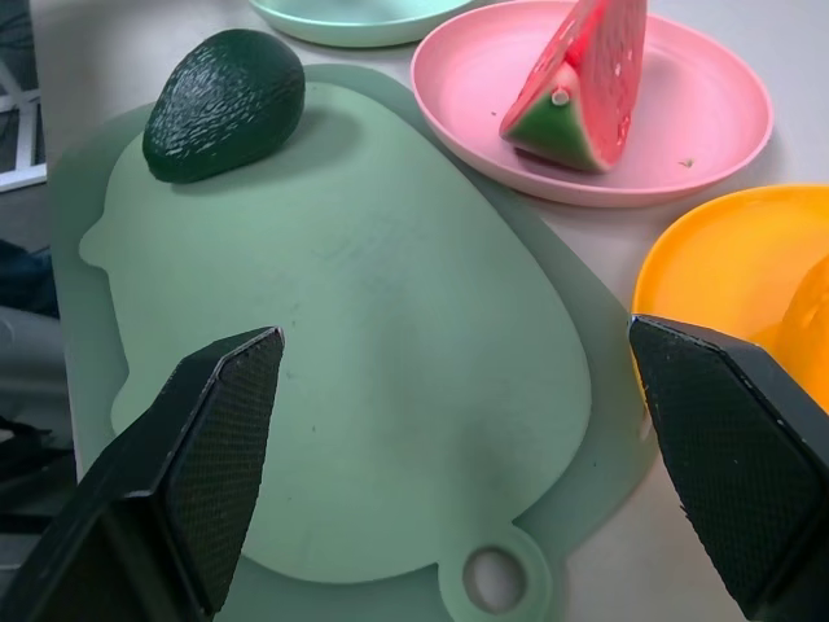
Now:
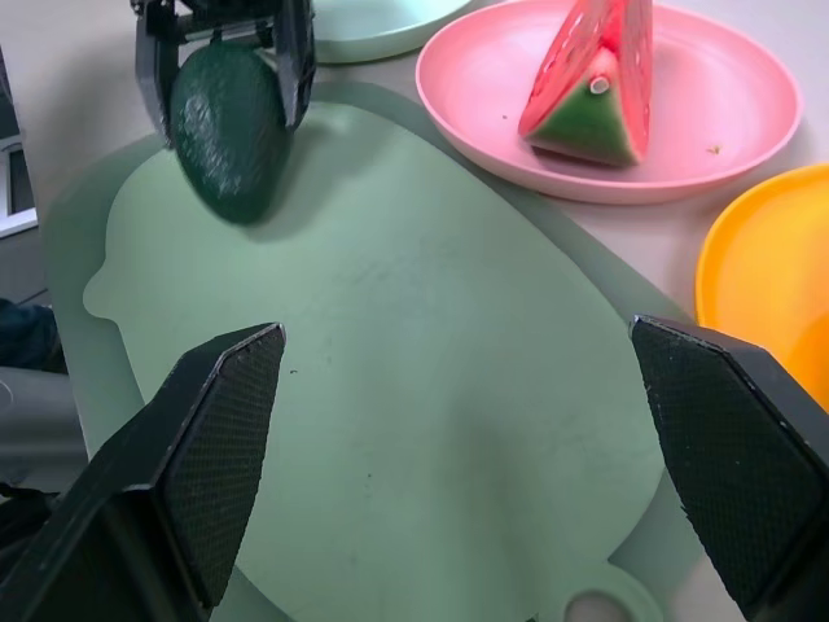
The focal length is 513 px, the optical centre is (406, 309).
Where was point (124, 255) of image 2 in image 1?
[121, 212]
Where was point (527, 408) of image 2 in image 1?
[466, 384]
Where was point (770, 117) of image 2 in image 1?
[741, 136]
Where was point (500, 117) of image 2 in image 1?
[489, 113]
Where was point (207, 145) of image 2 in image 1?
[203, 121]
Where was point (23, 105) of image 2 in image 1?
[43, 61]
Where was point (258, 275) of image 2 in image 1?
[240, 241]
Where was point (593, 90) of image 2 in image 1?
[554, 100]
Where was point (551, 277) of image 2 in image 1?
[509, 268]
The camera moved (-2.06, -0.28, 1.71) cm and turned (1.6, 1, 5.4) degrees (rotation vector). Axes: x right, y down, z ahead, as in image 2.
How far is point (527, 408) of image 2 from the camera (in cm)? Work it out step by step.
Same point in image 1: (466, 384)
Lens distortion: small
With the camera's turn undone = (466, 384) rotated by (-1.6, -1, -5.4) degrees = (465, 393)
Shift in x = 465 − 527 = -62 px
Pixels from centre = 465 − 406 = 59 px
Depth = (focal length × move right − pixels from centre × move ahead) / shift = (513 × (-2.06) − 59 × 1.71) / (-62) = (-1056.78 − 100.89) / (-62) = -1157.67 / (-62) = 18.7 cm
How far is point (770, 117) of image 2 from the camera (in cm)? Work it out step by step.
Same point in image 1: (741, 136)
Lens distortion: small
With the camera's turn undone = (741, 136) rotated by (-1.6, -1, -5.4) degrees = (709, 124)
Shift in x = 709 − 770 = -61 px
Pixels from centre = 709 − 406 = 303 px
Depth = (focal length × move right − pixels from centre × move ahead) / shift = (513 × (-2.06) − 303 × 1.71) / (-61) = (-1056.78 − 518.13) / (-61) = -1574.91 / (-61) = 25.8 cm
